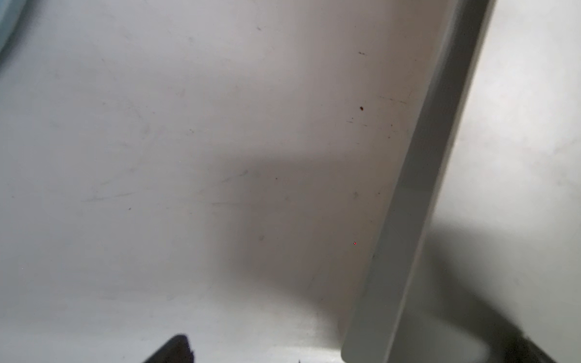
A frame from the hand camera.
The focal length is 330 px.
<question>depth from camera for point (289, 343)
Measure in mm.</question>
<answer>163 millimetres</answer>
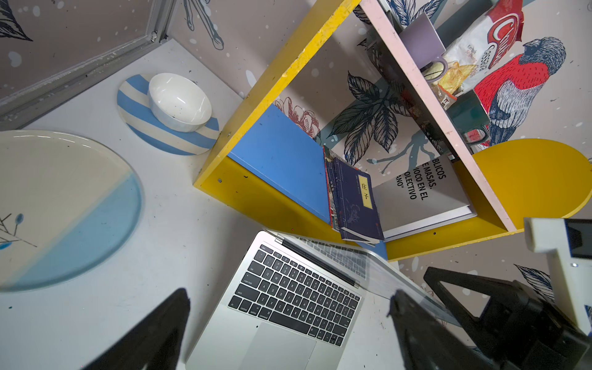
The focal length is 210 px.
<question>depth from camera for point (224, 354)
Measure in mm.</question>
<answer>323 millimetres</answer>
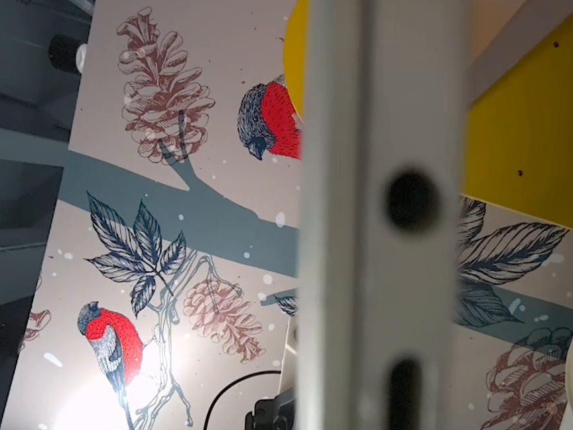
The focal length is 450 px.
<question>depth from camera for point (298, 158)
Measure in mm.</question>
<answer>785 millimetres</answer>
